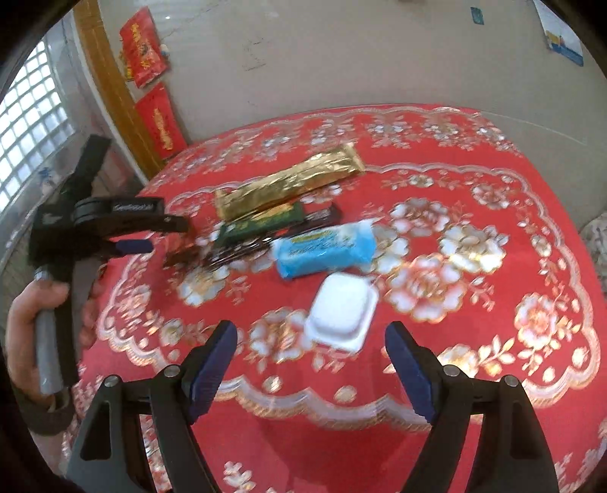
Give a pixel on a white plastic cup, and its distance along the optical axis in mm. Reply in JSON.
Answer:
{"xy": [343, 311], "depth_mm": 146}

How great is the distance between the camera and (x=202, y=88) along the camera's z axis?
0.468 metres

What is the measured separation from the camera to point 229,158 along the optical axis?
407mm

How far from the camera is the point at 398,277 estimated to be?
16.9 centimetres

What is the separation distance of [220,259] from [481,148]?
15.41 inches

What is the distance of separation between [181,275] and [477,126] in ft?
1.786

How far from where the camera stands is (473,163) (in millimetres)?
236

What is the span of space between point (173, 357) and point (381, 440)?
0.178 m

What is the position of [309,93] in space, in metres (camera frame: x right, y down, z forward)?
(0.000, -0.407, 0.464)

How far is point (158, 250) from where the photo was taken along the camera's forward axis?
0.903ft

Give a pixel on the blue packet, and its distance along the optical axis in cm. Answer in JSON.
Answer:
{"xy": [326, 248], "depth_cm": 17.4}

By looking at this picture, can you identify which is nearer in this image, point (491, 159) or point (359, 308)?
point (359, 308)

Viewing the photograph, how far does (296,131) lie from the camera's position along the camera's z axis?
41.1cm

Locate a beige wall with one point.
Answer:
(342, 57)

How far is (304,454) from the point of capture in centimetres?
10.7

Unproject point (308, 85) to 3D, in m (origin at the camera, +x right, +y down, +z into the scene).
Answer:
(-0.001, -0.420, 0.446)

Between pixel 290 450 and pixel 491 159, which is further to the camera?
pixel 491 159

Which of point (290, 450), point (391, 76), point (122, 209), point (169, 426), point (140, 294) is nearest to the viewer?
point (169, 426)

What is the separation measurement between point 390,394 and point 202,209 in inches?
12.40

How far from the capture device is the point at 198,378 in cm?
6.8
